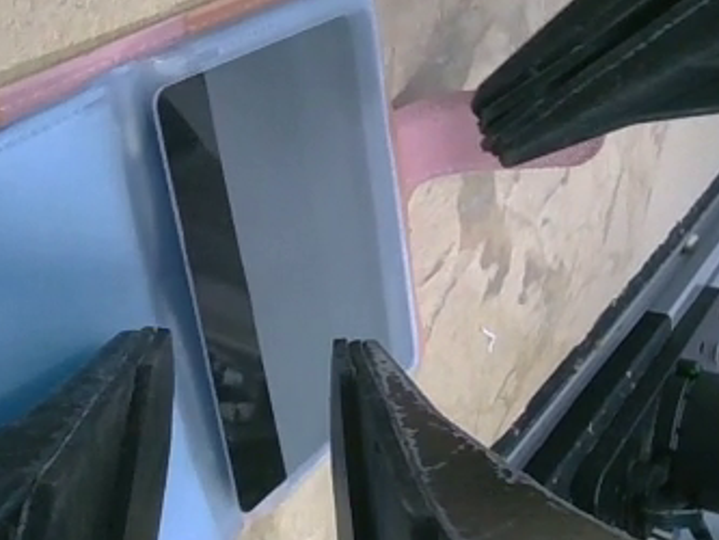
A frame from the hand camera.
Pixel column 411, row 78 is more remote from the camera than pixel column 117, row 461 by 117 millimetres.
When pixel column 61, row 502 and pixel column 627, row 182 are compared by camera distance, the farther is pixel column 627, row 182.
A straight line from pixel column 296, row 20 to pixel column 627, row 182 would be 252 millimetres long.
